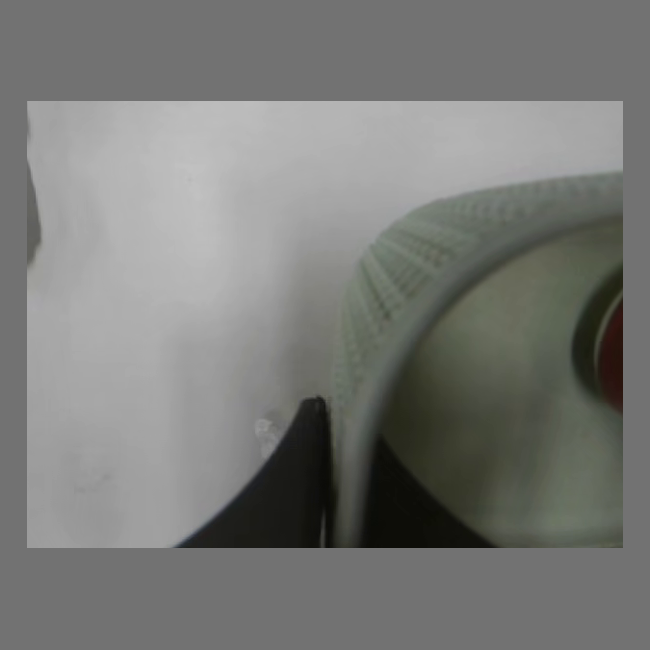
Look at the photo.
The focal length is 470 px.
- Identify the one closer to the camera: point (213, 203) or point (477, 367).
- Point (477, 367)
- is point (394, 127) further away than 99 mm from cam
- Yes
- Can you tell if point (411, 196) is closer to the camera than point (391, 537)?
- No
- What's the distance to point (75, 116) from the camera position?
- 179 mm
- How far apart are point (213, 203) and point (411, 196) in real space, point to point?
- 82 mm
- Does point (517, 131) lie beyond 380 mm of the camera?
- No
